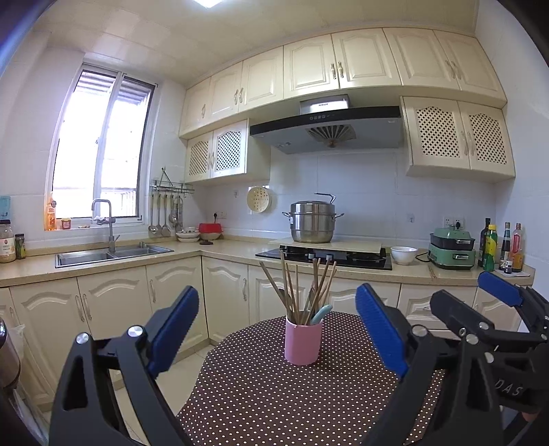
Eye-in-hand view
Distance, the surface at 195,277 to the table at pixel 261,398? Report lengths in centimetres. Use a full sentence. distance from the surface at 195,277 to the table at pixel 261,398 is roughly 113 cm
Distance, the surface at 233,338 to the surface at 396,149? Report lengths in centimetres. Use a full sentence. distance from the surface at 233,338 to the surface at 396,149 is roughly 144 cm
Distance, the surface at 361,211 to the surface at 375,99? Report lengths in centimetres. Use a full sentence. distance from the surface at 361,211 to the surface at 375,99 is roughly 76 cm
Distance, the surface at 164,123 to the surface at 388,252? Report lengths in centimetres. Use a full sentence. distance from the surface at 164,123 to the surface at 388,252 is roughly 206 cm
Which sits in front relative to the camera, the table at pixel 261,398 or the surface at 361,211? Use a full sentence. Between the table at pixel 261,398 and the surface at 361,211, the one that comes first in depth is the table at pixel 261,398.
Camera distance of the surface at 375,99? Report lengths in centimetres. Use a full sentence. As far as I can tell, the surface at 375,99 is 98 cm from the camera.
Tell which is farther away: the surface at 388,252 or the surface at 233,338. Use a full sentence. Checking the surface at 388,252 against the surface at 233,338, the farther from the camera turns out to be the surface at 388,252.
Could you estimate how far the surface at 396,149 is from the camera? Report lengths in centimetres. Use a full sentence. The surface at 396,149 sits 120 cm from the camera.
